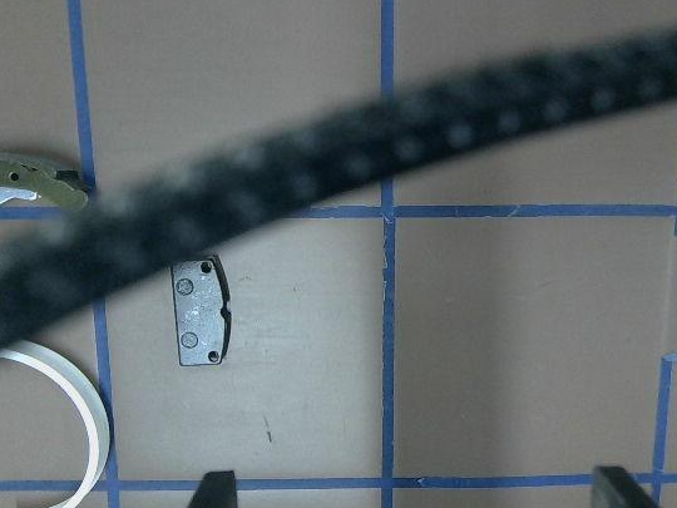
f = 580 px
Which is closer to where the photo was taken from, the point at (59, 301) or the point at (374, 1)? The point at (59, 301)
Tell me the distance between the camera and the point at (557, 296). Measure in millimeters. About 481mm
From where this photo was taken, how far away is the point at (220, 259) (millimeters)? About 485mm
